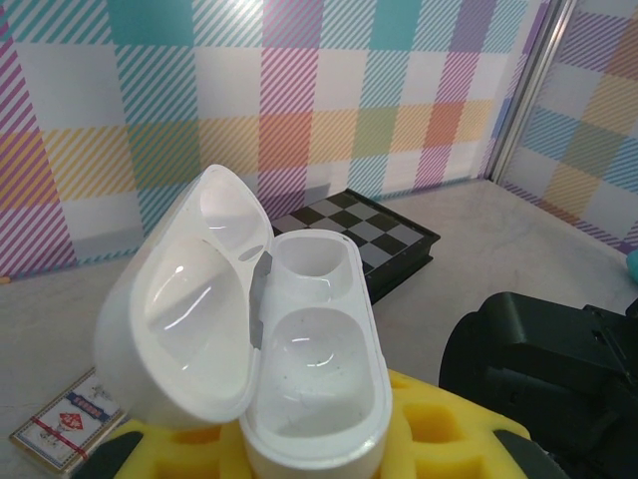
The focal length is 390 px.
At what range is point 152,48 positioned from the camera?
44.1 centimetres

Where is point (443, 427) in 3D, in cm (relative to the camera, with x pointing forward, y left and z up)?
(6.6, -2.2, -3.2)

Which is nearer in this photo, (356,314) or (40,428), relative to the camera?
(356,314)

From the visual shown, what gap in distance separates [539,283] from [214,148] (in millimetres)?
510

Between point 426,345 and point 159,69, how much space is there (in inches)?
17.65

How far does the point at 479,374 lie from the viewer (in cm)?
18.3

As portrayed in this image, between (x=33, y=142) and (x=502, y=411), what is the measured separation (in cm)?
50.4

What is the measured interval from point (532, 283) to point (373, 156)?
1.096 feet

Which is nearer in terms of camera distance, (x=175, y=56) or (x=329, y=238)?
(x=329, y=238)

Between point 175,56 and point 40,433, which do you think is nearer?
point 40,433

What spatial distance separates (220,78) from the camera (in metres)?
0.50

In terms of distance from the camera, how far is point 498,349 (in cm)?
17.3

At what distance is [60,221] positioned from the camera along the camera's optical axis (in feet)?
1.59

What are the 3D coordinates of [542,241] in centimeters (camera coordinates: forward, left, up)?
(68.0, -40.2, -0.2)

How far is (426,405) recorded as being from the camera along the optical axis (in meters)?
0.07

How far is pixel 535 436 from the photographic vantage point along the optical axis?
17.5cm

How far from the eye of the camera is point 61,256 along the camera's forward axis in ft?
1.66
